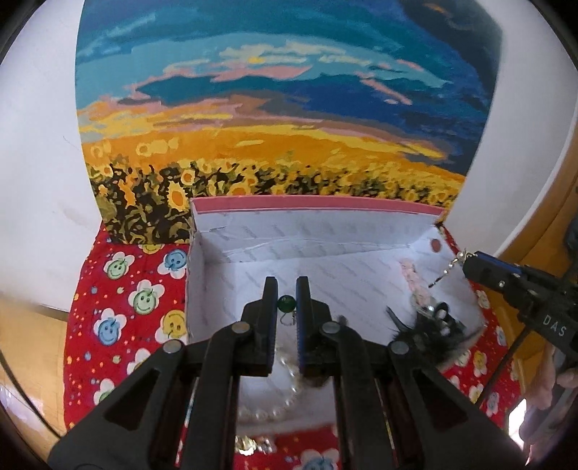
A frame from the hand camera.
Query: how far away is the cloth seen at (119, 318) from the camera in this shot
Result: The depth is 157 mm.
Query: What depth would a depth sensor at the camera report for the sunflower painting seen at (275, 109)?
Result: It's 164 mm away.
Query: Please compute the straight-line distance between pixel (113, 303) and the cloth seen at (119, 318).
Result: It comes to 19 mm.
Query: What is the direct line distance between the sunflower painting seen at (275, 109) and pixel (346, 293)?
Result: Best guess: 190 mm.
